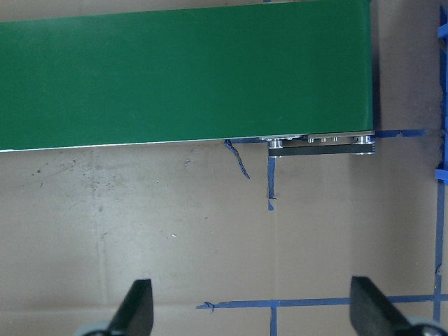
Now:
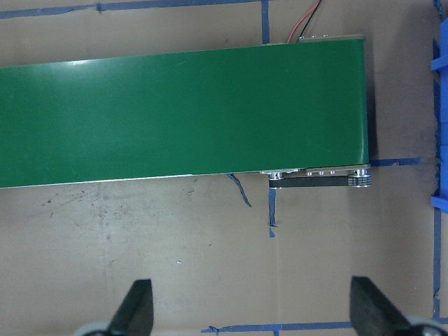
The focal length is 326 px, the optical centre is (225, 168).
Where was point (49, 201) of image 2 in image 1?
[38, 171]
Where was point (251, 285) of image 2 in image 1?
[248, 260]
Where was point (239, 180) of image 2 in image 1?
[237, 151]
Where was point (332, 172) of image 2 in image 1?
[334, 139]
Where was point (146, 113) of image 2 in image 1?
[141, 74]
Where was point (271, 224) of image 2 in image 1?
[270, 196]
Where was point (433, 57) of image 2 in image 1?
[440, 24]
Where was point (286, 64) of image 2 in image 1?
[289, 23]
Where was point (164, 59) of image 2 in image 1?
[160, 16]
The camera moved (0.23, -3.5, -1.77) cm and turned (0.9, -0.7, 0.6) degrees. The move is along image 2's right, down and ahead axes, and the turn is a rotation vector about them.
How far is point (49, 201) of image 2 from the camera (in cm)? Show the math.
Same point in image 1: (38, 171)
Lens distortion: small
Without the rotation = (38, 171) rotated by (-0.9, 0.7, -0.6) degrees = (43, 178)
Parallax in y = 178 - 201 = -23 px
Pixels from centre = 178 - 168 = 10 px
Depth = (focal length * move down - pixels from centre * move ahead) / parallax = (326 * (-3.5) - 10 * (-1.77)) / (-23) = (-1141 - (-17.7)) / (-23) = -1123.3 / (-23) = 48.8 cm
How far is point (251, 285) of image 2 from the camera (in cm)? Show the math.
Same point in image 1: (248, 260)
Lens distortion: small
Without the rotation = (248, 260) rotated by (-0.9, 0.7, -0.6) degrees = (253, 265)
Parallax in y = 265 - 285 = -20 px
Pixels from centre = 265 - 168 = 97 px
Depth = (focal length * move down - pixels from centre * move ahead) / parallax = (326 * (-3.5) - 97 * (-1.77)) / (-20) = (-1141 - (-171.69)) / (-20) = -969.31 / (-20) = 48.5 cm
